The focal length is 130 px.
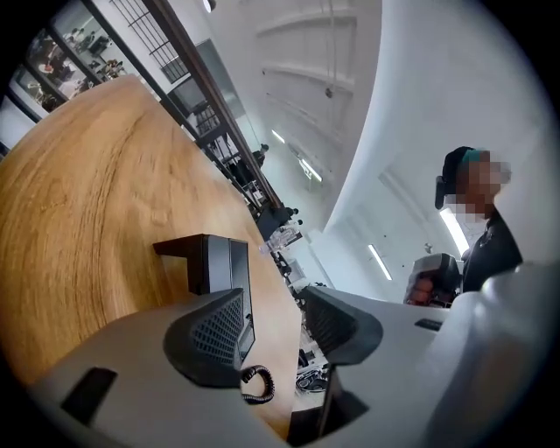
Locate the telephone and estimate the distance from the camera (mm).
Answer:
[213,262], 128 mm

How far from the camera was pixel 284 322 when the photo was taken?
0.462 meters

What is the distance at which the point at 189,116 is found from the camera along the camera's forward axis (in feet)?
11.845

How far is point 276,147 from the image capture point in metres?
5.377

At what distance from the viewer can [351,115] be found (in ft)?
3.305

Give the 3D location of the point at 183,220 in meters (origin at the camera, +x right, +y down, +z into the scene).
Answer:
(-0.192, -0.009, 0.237)

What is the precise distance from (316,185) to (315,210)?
0.987 m

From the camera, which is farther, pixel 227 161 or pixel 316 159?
pixel 316 159

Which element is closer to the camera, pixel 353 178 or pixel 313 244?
pixel 353 178

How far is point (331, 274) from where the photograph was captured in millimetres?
4235

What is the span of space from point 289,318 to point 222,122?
3.483 ft

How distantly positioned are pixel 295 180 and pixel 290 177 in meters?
0.259

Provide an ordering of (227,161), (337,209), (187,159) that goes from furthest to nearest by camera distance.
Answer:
(337,209)
(227,161)
(187,159)

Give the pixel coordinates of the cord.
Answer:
[255, 382]

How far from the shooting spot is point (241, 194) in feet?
3.283

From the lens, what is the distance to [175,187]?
0.254 meters

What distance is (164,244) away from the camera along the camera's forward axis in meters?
0.135

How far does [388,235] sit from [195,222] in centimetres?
421.5

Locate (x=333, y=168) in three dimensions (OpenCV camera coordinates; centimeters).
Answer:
(174.4, -174.4, 374.8)
